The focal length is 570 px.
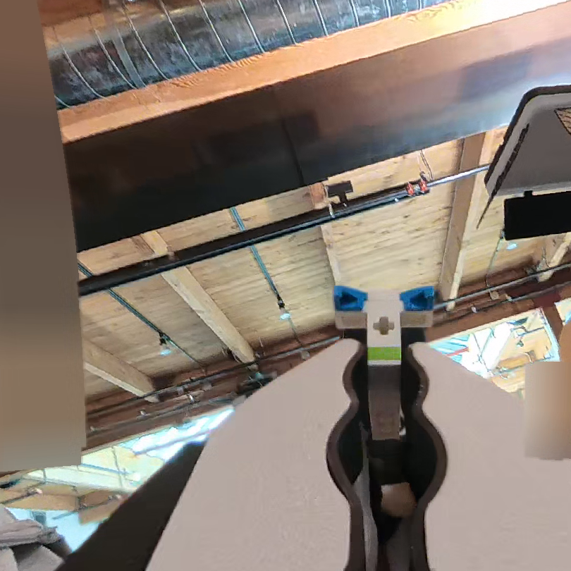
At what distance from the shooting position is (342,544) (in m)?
0.071

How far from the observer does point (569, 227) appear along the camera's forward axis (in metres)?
0.934

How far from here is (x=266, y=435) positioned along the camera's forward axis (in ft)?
0.315

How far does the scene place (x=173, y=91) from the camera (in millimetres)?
2711

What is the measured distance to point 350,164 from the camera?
8.422ft

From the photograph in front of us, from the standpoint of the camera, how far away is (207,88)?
2.719m

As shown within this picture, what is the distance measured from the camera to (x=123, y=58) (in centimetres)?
226.0

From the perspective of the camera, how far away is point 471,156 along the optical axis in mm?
4304

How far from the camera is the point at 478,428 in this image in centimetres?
9.1
